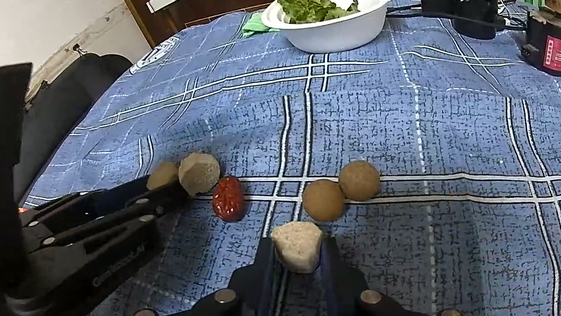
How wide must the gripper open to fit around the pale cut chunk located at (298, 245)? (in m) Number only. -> 0.019
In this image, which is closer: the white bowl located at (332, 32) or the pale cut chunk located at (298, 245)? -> pale cut chunk
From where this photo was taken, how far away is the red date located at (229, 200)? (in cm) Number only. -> 13.8
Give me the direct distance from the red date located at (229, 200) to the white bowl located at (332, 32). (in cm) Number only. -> 16.5
